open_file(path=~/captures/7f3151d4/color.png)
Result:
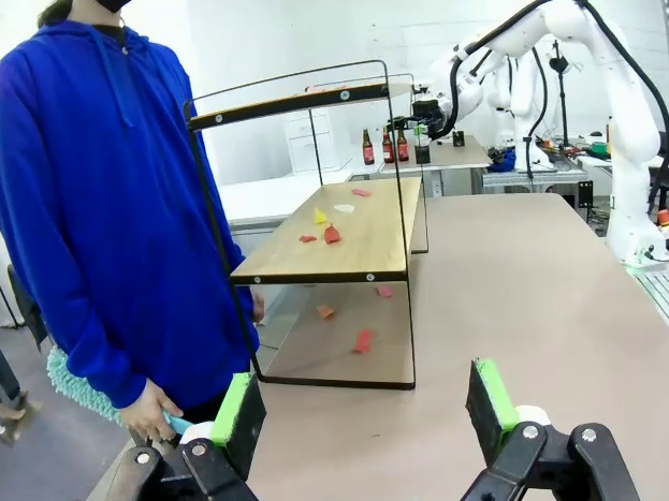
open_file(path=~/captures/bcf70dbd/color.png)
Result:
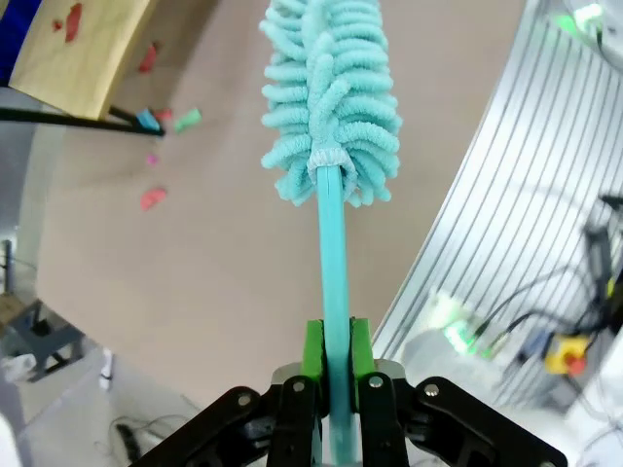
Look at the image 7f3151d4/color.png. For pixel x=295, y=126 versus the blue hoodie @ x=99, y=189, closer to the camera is the blue hoodie @ x=99, y=189.
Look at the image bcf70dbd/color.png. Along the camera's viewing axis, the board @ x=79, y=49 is 29 cm out.
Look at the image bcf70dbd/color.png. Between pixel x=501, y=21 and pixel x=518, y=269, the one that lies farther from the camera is pixel x=518, y=269.
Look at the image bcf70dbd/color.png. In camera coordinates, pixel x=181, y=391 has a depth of 55 cm.
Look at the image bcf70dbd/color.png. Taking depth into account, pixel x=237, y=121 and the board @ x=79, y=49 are 23 cm apart.
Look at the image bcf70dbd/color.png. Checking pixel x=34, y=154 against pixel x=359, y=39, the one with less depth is pixel x=359, y=39.
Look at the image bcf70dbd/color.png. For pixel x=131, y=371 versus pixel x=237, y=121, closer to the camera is pixel x=237, y=121.
